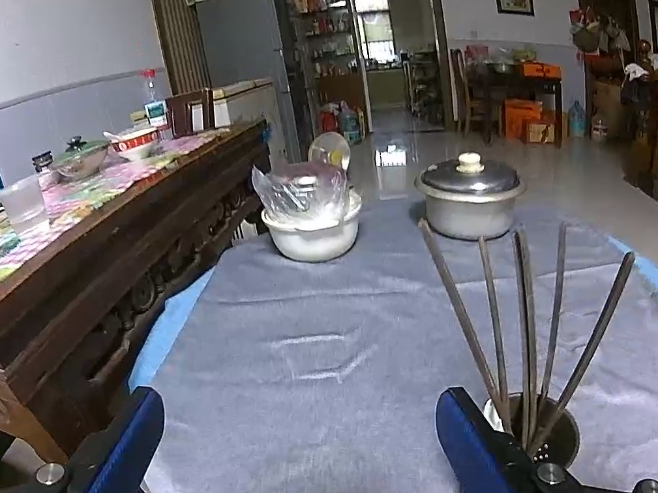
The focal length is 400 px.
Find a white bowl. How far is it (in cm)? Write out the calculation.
Location: (302, 245)
Edges: (273, 240), (357, 221)
Apparent span = sqrt((357 - 273)^2 + (240 - 221)^2) = 86 px
True span: about 15.0 cm
Depth = focal length * true span / apparent span = 400 * 15.0 / 86 = 69.8 cm
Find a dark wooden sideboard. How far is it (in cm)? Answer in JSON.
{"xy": [38, 350], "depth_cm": 37.3}
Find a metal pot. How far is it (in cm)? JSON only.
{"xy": [469, 191], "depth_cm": 62.8}
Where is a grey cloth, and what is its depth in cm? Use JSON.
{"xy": [302, 480], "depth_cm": 34.3}
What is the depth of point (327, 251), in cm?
68.2
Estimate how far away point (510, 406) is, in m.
0.263
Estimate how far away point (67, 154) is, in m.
0.802
